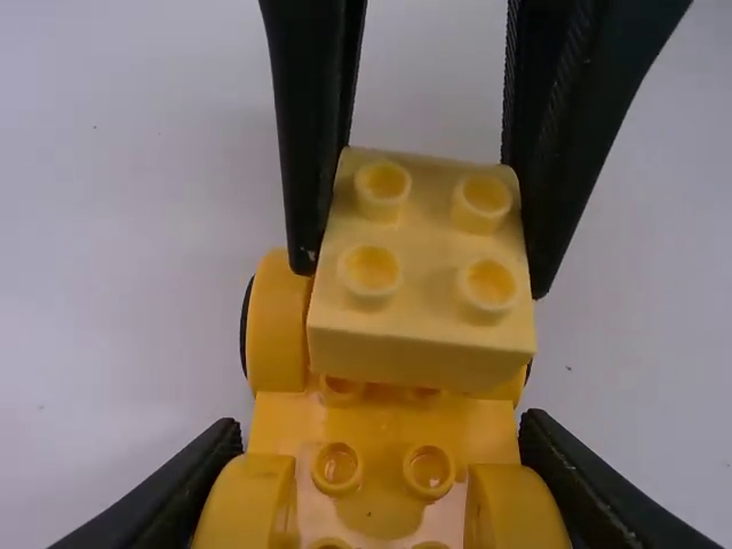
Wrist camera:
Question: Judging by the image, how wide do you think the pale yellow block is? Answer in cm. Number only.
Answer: 3.2

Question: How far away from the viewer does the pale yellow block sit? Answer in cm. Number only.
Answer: 6.6

